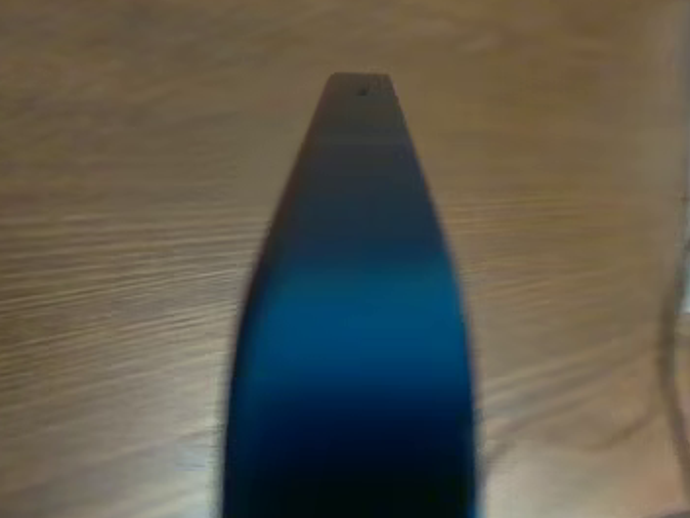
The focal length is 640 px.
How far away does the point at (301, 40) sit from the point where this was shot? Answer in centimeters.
19.4 cm
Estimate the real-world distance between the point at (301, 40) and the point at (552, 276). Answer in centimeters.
16.9 cm
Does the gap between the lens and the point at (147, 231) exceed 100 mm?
yes
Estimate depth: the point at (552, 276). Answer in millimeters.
297 mm
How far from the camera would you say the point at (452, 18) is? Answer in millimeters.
239 mm
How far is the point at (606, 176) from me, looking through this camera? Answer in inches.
12.9 in
